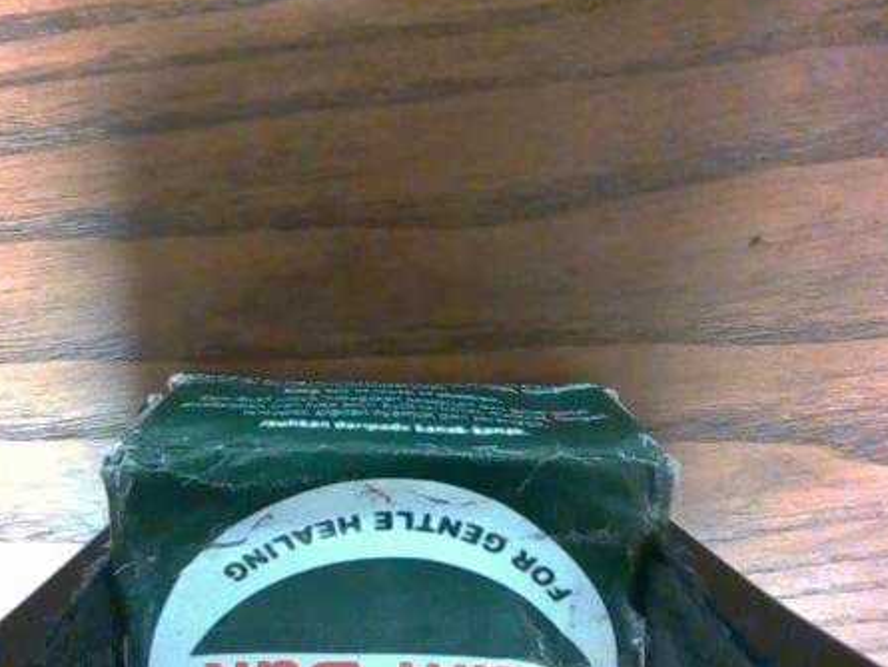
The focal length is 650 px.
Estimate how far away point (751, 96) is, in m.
0.086
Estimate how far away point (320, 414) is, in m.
0.077
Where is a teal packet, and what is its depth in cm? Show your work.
Pixel: (386, 534)
Opposite edges: (112, 531), (665, 531)
Apparent size = 665 - 112 = 553 px
Actual size ≈ 6.1 cm
Depth = focal length × actual size / apparent size = 650 × 6.1 / 553 = 7.2 cm
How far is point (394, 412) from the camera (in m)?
0.079
